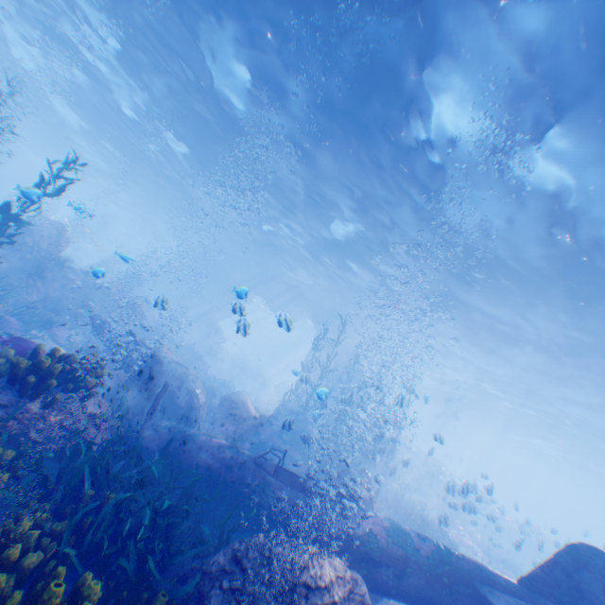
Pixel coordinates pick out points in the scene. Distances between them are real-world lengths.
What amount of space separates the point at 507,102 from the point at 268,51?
7.89 metres

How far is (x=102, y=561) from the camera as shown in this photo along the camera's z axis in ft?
12.5

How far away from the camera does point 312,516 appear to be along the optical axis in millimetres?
6352

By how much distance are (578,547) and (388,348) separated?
101ft

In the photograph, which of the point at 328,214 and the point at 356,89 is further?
the point at 328,214

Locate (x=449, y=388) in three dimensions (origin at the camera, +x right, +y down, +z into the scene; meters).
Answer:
(18.69, 11.00, 38.47)

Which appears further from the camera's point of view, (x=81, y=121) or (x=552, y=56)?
(x=81, y=121)

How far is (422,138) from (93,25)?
15.9 metres

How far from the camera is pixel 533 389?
2484cm

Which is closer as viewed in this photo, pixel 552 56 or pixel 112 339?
pixel 552 56

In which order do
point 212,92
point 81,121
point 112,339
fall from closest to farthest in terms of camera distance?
point 112,339
point 212,92
point 81,121

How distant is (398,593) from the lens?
19.5ft

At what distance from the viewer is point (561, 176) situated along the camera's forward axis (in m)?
9.23

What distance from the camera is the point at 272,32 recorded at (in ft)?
32.6

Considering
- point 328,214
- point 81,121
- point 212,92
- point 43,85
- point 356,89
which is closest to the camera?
point 356,89

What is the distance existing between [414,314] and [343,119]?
16.3 m

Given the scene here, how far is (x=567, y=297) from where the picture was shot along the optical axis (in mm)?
13609

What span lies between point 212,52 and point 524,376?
93.4 feet

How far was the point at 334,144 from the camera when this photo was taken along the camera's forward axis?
12.8 m

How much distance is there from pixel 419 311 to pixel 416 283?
4278 millimetres

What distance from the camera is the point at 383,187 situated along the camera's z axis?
1351cm

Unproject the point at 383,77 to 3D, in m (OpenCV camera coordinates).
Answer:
(2.51, -6.98, 9.40)

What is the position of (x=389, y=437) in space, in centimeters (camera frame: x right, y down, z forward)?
(377, 581, 1305)
